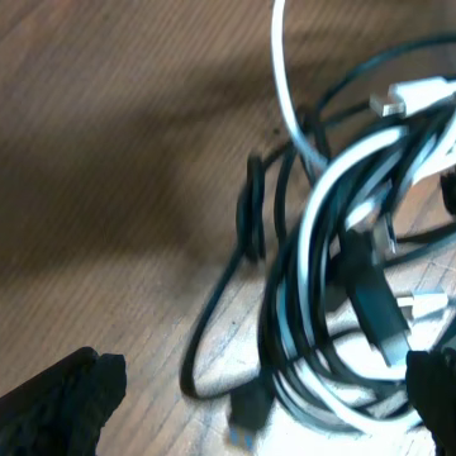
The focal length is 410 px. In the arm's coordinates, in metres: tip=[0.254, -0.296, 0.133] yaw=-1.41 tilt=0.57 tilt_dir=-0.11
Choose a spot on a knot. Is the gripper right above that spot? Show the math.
Knot: pixel (252, 196)
Where the gripper would land: (224, 308)
Offset right in the picture ≈ 0.015 m
Offset up in the picture ≈ 0.065 m
Picture right, in the arm's axes = (cos(yaw), sin(yaw)) = (cos(-1.41), sin(-1.41)) = (0.160, -0.987)
Picture up, in the arm's axes = (-sin(yaw), cos(yaw)) = (0.987, 0.160)
Move = offset right * picture right + offset up * picture up = 0.015 * (0.160, -0.987) + 0.065 * (0.987, 0.160) = (0.067, -0.004) m
Target = tip + move = (0.254, -0.296) + (0.067, -0.004) = (0.321, -0.300) m
Distance to move = sqrt(0.067^2 + (-0.004)^2) = 0.067 m
Lined up (within 0.02 m)? 0.067 >= 0.02, so no
